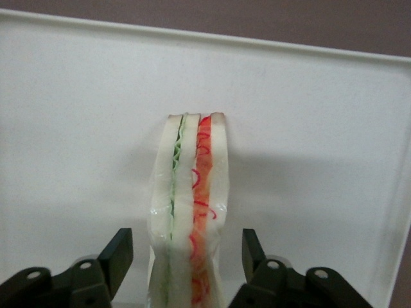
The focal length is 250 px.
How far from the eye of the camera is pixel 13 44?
0.192 metres

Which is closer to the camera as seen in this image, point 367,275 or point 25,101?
point 25,101

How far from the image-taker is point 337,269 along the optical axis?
0.234m

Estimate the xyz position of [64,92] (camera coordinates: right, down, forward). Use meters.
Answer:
(-0.115, -0.052, 0.200)

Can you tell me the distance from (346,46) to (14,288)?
0.828 ft

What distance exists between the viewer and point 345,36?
0.195 m

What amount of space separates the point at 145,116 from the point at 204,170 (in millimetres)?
83

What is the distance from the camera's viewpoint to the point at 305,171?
21.5 centimetres

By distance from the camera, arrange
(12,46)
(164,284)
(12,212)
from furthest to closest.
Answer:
(12,212) > (12,46) > (164,284)

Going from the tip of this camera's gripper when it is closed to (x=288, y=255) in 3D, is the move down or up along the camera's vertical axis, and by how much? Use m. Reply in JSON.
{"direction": "down", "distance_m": 0.039}

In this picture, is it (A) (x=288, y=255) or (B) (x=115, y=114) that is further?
(A) (x=288, y=255)

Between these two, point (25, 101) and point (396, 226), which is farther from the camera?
point (396, 226)

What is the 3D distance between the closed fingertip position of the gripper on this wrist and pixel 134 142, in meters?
0.093

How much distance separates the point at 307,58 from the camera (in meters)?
0.198

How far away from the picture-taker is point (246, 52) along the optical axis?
19.7 centimetres

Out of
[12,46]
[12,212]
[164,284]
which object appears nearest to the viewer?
[164,284]

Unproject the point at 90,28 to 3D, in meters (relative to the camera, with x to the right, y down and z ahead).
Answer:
(-0.091, -0.100, 0.192)

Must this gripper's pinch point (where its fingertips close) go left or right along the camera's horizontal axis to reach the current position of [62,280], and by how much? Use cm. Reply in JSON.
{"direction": "left", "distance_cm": 5.1}

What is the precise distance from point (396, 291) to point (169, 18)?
32.1cm

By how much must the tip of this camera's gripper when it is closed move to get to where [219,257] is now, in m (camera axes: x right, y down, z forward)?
(0.024, 0.040, 0.066)

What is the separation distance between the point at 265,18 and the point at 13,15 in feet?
0.630

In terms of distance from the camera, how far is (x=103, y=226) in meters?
0.222

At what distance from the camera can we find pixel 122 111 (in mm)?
204

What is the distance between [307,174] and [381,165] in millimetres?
66

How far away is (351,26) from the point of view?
0.194 meters

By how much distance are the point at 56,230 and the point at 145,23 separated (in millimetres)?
193

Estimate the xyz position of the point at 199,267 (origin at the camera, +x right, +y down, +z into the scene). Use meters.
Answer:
(-0.005, 0.064, 0.144)
